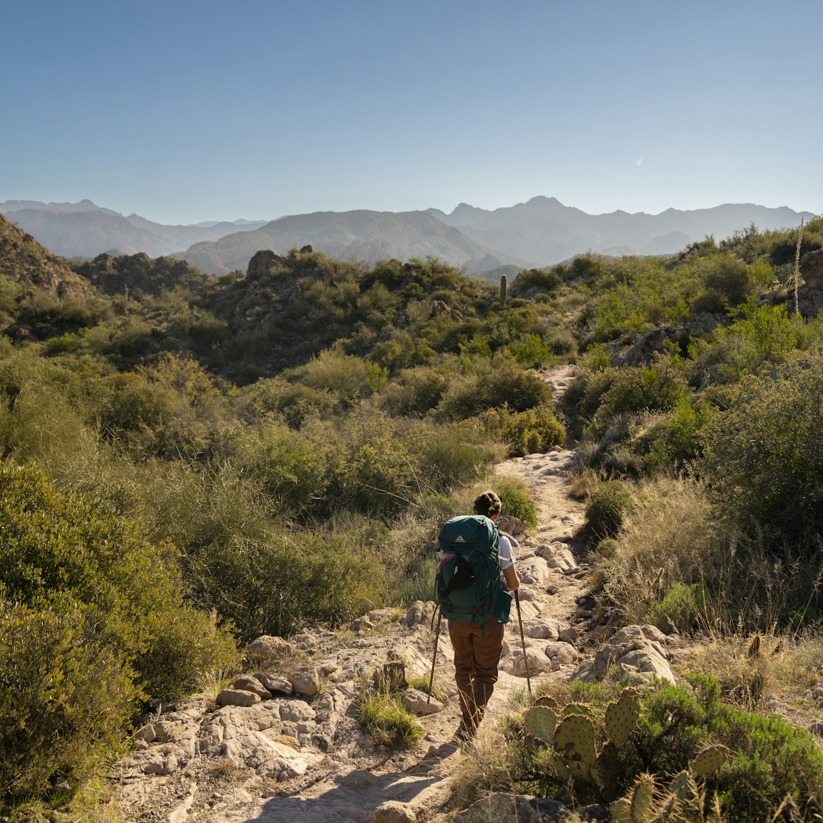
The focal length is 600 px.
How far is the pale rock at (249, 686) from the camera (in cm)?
477.3
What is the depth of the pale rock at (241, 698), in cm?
458.6
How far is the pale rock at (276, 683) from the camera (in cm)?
487.9
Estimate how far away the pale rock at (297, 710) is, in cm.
461.3
